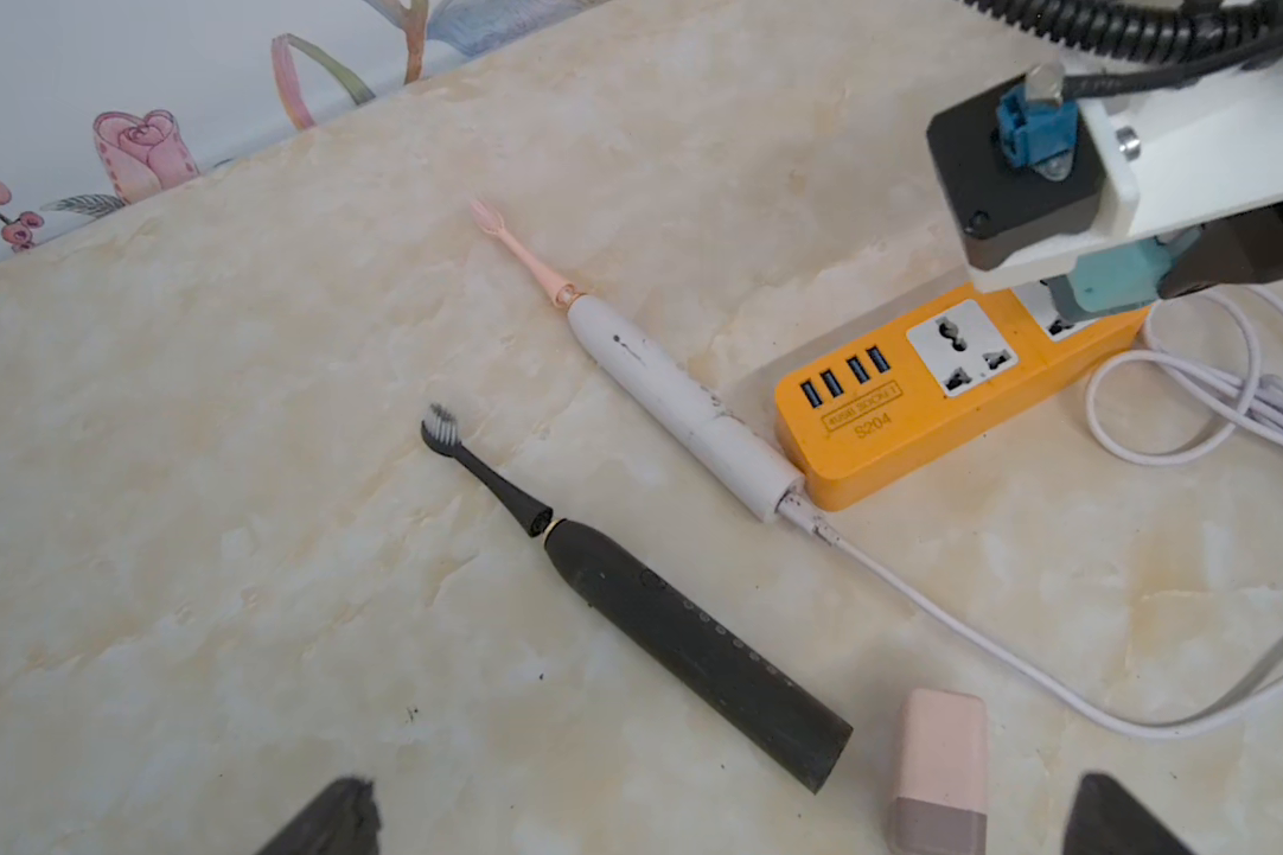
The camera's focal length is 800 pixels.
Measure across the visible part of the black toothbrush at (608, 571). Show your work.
Real span ≈ 21.3 cm
Edges: (425, 418), (835, 762)
Apparent span = √((835 − 425)² + (762 − 418)²) = 535 px
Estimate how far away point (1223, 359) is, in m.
0.34
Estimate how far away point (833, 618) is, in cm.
30.9
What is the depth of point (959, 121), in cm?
18.1
